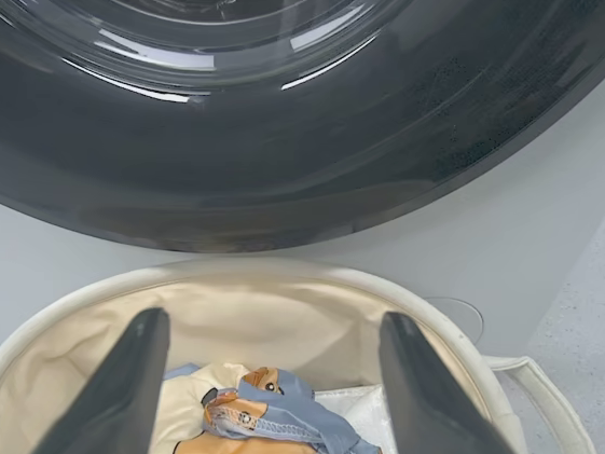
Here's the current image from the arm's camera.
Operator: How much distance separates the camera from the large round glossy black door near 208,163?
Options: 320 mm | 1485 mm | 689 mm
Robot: 320 mm
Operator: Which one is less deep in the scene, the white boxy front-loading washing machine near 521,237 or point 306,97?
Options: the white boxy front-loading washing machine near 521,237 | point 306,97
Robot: point 306,97
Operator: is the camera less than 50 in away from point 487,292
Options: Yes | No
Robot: Yes
